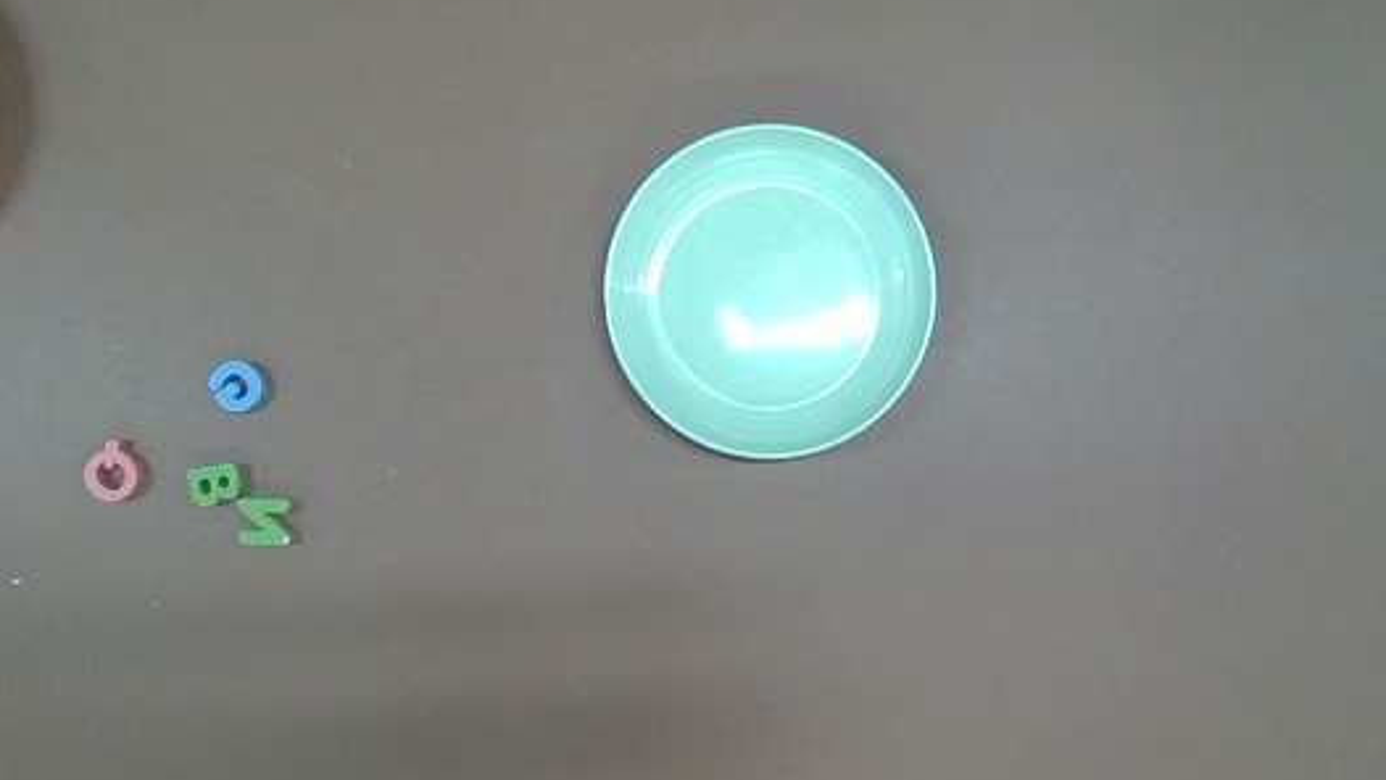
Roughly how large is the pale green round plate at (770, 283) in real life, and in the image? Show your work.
Physical size ≈ 19.8 cm
Edge pixels: (770, 125), (770, 457)
Size in the image = 457 − 125 = 332 px
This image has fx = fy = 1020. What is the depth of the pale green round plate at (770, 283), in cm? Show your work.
Depth = focal length × physical size / size in the image = 1020 × 19.8 / 332 = 60.8 cm
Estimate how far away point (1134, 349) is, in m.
0.64
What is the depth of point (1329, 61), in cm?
62.3
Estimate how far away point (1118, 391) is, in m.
0.64
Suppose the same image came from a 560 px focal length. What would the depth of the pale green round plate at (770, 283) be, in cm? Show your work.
Depth = focal length × physical size / size in the image = 560 × 19.8 / 332 = 33.4 cm
